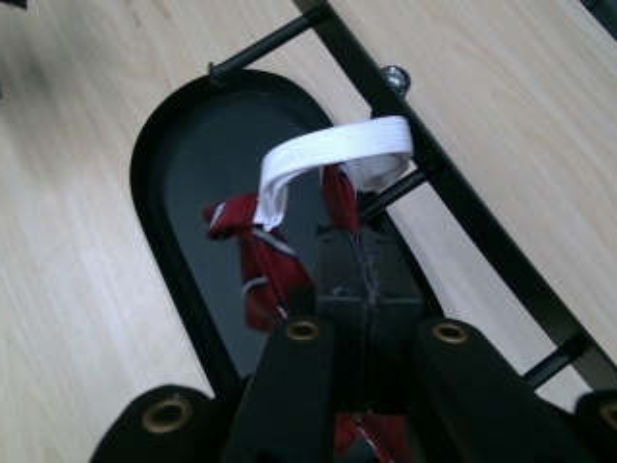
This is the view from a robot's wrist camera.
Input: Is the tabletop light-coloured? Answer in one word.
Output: Yes
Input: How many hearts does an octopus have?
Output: Three hearts
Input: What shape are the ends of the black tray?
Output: The visible end of the black tray is rounded.
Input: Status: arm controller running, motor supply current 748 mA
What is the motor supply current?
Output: The motor supply current is 748 mA.
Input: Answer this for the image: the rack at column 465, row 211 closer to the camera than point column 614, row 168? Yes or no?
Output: yes
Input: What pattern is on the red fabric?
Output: The red fabric has pale stripes on it.
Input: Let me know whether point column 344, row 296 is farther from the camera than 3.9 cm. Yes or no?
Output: yes
